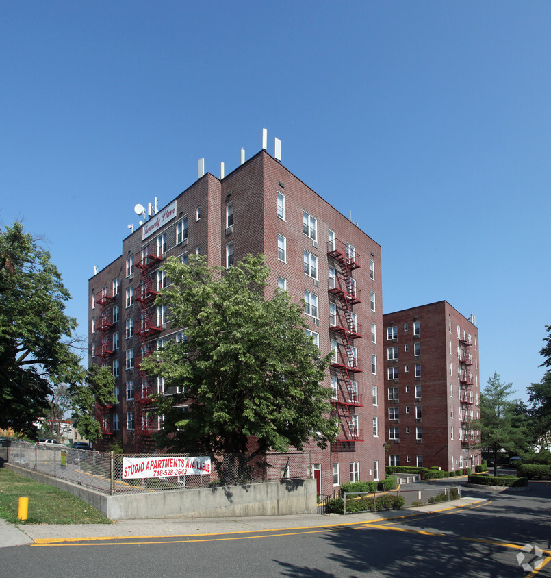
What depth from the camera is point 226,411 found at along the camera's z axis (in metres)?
19.0

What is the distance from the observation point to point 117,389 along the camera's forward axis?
42.9m

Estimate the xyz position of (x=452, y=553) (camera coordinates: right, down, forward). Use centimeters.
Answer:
(478, 716, 1343)

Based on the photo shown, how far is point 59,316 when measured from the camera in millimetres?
31297

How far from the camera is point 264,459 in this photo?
21250 millimetres

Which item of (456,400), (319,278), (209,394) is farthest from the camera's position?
(456,400)

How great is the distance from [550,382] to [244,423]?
1394 inches

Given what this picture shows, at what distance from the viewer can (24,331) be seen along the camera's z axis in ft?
91.5

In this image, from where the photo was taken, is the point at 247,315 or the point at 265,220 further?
the point at 265,220

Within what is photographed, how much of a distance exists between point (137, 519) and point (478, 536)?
1135 cm

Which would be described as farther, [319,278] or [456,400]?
[456,400]

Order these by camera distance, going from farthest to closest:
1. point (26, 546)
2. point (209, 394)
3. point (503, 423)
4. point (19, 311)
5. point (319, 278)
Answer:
point (503, 423) → point (319, 278) → point (19, 311) → point (209, 394) → point (26, 546)

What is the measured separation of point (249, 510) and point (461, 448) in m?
50.2

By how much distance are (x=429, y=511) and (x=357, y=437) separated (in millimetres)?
9831

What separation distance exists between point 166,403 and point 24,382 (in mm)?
16785

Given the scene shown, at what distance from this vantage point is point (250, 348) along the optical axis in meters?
19.1

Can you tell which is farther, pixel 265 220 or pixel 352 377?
pixel 352 377

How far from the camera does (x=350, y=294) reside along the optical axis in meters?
36.6

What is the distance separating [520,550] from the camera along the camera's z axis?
14.4m

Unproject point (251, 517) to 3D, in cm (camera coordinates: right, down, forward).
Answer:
(-91, 864, 1878)

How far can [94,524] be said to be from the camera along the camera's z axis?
13.6 metres

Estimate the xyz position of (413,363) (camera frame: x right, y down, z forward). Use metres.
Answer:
(17.13, 9.28, 61.50)

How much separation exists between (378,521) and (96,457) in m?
12.3
